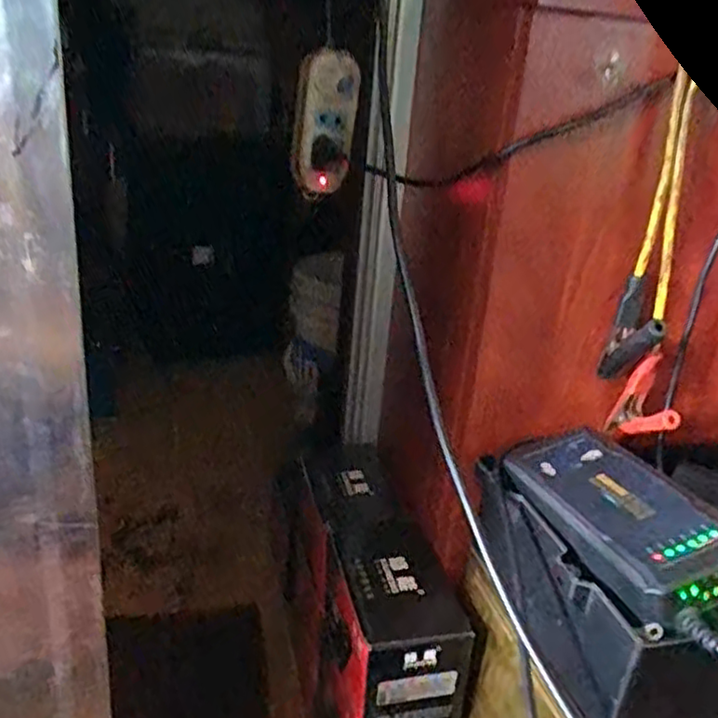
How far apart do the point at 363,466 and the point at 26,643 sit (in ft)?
1.42

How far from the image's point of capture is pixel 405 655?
538mm

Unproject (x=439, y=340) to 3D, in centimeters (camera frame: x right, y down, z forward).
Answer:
(7.4, -1.7, 62.8)

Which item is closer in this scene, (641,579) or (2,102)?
(2,102)

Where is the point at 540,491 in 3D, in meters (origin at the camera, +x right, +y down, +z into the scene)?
(0.132, 0.096, 0.492)

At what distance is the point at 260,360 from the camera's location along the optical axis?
1292 millimetres

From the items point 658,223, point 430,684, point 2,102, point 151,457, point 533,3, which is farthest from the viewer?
point 151,457

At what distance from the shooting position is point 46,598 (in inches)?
14.43

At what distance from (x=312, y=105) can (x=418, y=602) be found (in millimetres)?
464

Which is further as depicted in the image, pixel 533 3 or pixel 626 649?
pixel 533 3

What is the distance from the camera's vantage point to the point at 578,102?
475 millimetres

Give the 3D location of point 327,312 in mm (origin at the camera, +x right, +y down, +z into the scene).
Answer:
(-51, -75, 1101)

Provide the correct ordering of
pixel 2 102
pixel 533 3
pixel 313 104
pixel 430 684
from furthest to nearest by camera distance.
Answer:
pixel 313 104 > pixel 430 684 > pixel 533 3 > pixel 2 102

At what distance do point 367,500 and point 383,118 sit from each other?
1.279ft

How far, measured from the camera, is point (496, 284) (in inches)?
20.74

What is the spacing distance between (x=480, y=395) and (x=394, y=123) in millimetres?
295

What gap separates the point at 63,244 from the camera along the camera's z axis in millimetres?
295

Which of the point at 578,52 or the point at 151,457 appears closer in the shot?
the point at 578,52

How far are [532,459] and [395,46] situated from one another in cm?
40.3

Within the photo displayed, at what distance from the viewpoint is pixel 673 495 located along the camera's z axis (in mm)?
442

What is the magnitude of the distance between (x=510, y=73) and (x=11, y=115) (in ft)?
1.13

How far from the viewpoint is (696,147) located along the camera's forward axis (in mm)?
515

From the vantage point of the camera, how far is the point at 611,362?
0.55 m
